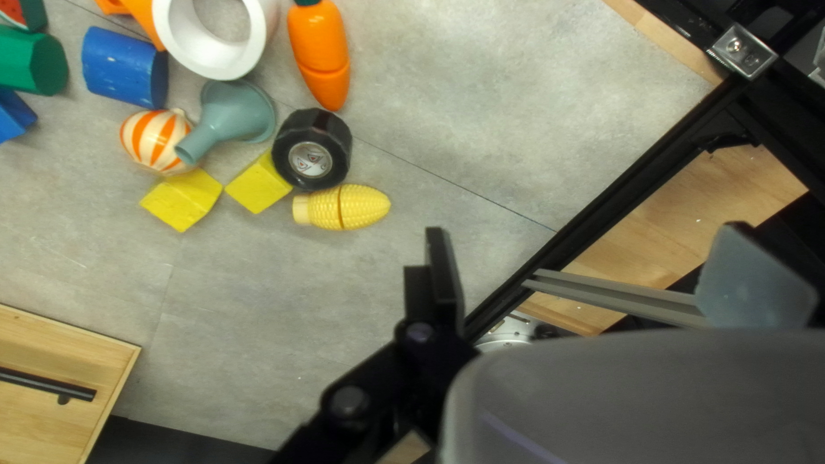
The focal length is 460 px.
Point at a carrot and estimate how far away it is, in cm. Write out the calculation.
Location: (322, 56)
Edge pixels: (295, 60), (348, 50)
Span in pixels = √((348 - 295)² + (60 - 50)²) = 54 px
Physical span ≈ 3.3 cm
Depth = focal length · physical span / span in pixels = 460 · 3.3 / 54 = 28.1 cm
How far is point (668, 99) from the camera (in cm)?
33.0
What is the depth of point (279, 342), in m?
0.566
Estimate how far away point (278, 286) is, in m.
0.490
